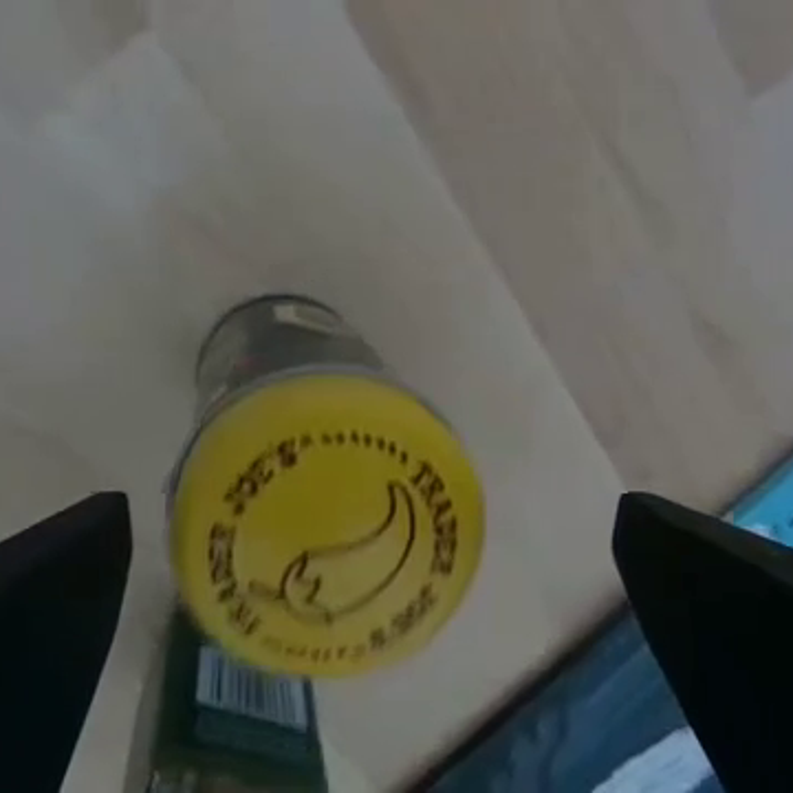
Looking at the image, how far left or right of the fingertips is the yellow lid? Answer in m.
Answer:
Left by 0.010 metres
